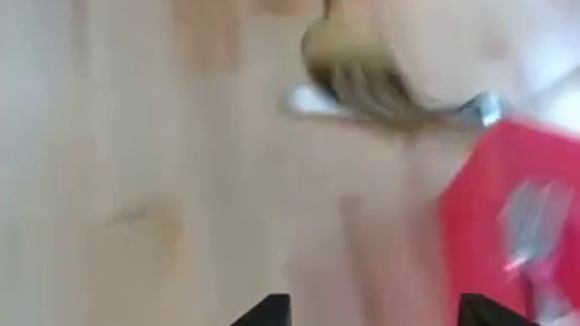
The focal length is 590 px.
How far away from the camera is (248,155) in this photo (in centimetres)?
33.2

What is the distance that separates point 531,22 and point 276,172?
271 millimetres

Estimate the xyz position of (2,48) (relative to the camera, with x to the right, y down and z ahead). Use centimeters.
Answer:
(-14.6, -5.8, 32.0)

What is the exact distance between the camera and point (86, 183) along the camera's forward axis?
0.974 feet

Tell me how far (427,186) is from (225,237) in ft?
0.435

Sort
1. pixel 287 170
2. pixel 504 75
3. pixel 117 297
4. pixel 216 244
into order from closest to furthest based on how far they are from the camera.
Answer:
pixel 117 297 → pixel 216 244 → pixel 287 170 → pixel 504 75

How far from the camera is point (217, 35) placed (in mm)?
368

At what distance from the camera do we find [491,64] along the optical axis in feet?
1.422

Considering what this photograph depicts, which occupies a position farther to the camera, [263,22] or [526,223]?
[263,22]

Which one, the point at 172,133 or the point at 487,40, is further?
the point at 487,40

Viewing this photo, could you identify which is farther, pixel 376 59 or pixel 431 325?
pixel 376 59

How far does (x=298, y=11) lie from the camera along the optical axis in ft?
1.309

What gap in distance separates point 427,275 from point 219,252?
118 millimetres

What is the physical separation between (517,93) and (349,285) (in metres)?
0.211

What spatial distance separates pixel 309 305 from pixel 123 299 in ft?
0.298

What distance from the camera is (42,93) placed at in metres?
0.314

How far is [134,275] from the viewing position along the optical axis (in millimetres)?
281

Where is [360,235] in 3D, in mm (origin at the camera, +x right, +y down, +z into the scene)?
(39, 41, 329)

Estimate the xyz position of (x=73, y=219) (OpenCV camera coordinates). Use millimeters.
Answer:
(-102, 27, 286)

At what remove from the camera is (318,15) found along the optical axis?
0.403m

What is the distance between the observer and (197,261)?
0.963ft

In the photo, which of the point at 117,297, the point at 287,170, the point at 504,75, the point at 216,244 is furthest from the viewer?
the point at 504,75

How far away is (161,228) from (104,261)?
0.103 ft
